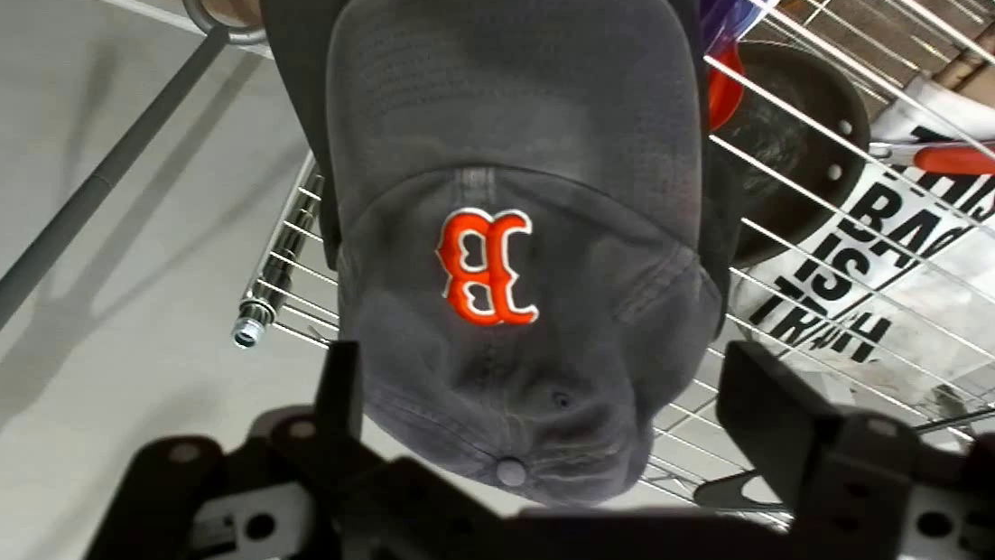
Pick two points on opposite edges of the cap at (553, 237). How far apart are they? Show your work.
Physical span ≈ 15.5 cm
Edges: (340, 251), (699, 229)
Span in pixels = √((699 - 340)² + (251 - 229)²) = 360 px
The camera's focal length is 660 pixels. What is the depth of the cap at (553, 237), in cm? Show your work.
Distance from the camera = focal length × physical span / span in pixels = 660 × 15.5 / 360 = 28.4 cm
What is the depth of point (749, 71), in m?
0.596
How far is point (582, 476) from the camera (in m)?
0.295
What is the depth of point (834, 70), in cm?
57.9
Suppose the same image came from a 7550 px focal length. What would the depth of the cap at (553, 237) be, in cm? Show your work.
Distance from the camera = focal length × physical span / span in pixels = 7550 × 15.5 / 360 = 325.1 cm
